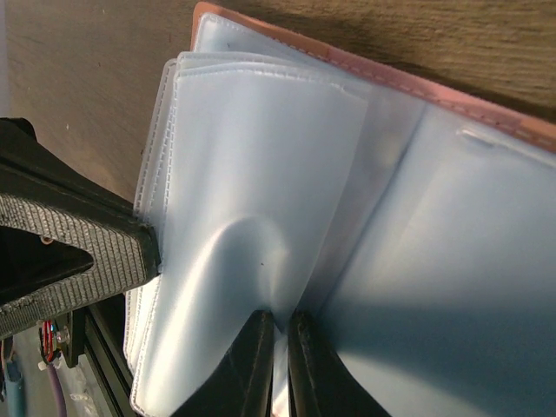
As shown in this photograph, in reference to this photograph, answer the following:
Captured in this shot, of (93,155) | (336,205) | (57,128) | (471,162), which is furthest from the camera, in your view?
(57,128)

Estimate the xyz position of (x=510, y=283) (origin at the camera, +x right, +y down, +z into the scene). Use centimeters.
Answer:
(4.3, 1.4, 6.1)

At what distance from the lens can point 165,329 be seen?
0.113 metres

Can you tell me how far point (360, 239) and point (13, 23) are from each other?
1.605 feet

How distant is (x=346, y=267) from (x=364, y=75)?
46 mm

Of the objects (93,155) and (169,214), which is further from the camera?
(93,155)

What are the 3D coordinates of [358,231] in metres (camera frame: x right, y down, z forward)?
(0.020, 0.006, 0.082)

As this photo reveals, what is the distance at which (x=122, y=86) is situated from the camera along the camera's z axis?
0.180 metres

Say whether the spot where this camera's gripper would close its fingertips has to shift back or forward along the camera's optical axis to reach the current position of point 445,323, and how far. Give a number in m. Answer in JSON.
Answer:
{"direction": "back", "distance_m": 0.024}

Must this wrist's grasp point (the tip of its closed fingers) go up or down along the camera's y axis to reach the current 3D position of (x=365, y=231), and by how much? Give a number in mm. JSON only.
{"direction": "up", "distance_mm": 29}

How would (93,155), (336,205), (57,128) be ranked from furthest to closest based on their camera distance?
(57,128), (93,155), (336,205)

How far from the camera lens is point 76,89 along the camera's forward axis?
0.236 metres

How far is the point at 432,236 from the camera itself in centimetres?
7.0

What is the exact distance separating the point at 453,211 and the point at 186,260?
2.89 inches

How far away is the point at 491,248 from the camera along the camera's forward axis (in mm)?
63

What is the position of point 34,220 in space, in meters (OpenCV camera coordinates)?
(-0.061, 0.003, 0.085)

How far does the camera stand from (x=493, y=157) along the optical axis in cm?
6.1

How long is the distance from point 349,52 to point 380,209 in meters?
0.038

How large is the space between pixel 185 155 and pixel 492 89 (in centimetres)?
7.4

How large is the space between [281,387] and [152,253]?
0.052 metres

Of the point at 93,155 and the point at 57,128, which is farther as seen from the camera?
the point at 57,128

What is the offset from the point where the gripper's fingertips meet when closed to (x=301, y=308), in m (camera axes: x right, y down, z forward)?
(0.006, -0.006, 0.001)

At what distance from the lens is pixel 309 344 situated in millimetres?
72

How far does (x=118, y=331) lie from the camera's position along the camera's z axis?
22.3 centimetres

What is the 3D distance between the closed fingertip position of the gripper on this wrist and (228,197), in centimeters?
4.0

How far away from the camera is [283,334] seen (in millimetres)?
96

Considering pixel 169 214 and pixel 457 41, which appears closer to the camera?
pixel 457 41
